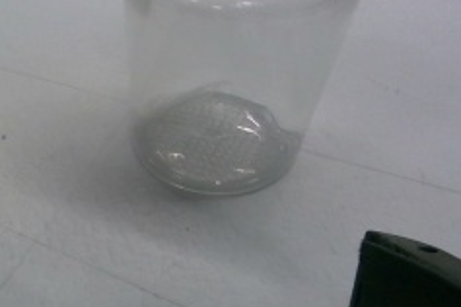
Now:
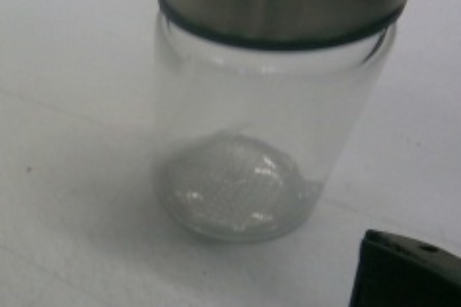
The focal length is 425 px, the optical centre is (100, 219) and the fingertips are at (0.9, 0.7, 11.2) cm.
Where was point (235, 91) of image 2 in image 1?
[209, 38]
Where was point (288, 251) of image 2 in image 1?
[272, 203]
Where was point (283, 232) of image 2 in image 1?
[265, 184]
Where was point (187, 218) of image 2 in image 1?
[169, 177]
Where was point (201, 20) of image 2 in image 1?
out of view
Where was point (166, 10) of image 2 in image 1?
out of view
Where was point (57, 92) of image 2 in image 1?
[29, 58]
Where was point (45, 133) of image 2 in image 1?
[19, 100]
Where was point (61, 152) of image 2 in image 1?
[36, 118]
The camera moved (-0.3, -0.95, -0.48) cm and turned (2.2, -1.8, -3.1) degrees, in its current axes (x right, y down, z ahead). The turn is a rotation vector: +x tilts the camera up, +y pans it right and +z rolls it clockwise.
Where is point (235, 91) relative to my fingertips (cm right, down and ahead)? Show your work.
Same point in image 1: (209, 38)
Lens distortion: small
Without the rotation = (209, 38) rotated by (-2.2, 1.8, 3.1) degrees = (231, 62)
Disparity in y = 62 − 91 = -29 px
Pixels from centre = 62 − 219 = -157 px
Depth = (focal length × move down − pixels from centre × move ahead) ÷ disparity = (425 × (-0.95) − (-157) × (-0.48)) ÷ (-29) = (-403.75 − 75.36) ÷ (-29) = -479.11 ÷ (-29) = 16.5 cm
Right of the camera = (x − centre x) × depth ÷ focal length = (235 − 100) × 16.5 ÷ 425 = 5.2 cm
Down from the camera = (y − centre y) × depth ÷ focal length = (91 − 219) × 16.5 ÷ 425 = -5.0 cm
From the fingertips = (right, down, depth) − fingertips = (5.2, -5.0, 16.5) − (0.9, 0.7, 11.2) = (4.3, -5.7, 5.3) cm
Would the fingertips close on that exact spot? no
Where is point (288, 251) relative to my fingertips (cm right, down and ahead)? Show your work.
Same point in image 1: (272, 203)
Lens distortion: small
Without the rotation = (272, 203) rotated by (-2.2, 1.8, 3.1) degrees = (288, 229)
Disparity in y = 229 − 251 = -22 px
Pixels from centre = 229 − 219 = 10 px
Depth = (focal length × move down − pixels from centre × move ahead) ÷ disparity = (425 × (-0.95) − 10 × (-0.48)) ÷ (-22) = (-403.75 − (-4.8)) ÷ (-22) = -398.95 ÷ (-22) = 18.1 cm
Right of the camera = (x − centre x) × depth ÷ focal length = (288 − 100) × 18.1 ÷ 425 = 8.0 cm
Down from the camera = (y − centre y) × depth ÷ focal length = (251 − 219) × 18.1 ÷ 425 = 1.4 cm
From the fingertips = (right, down, depth) − fingertips = (8.0, 1.4, 18.1) − (0.9, 0.7, 11.2) = (7.1, 0.7, 6.9) cm
Would the fingertips close on that exact spot? no
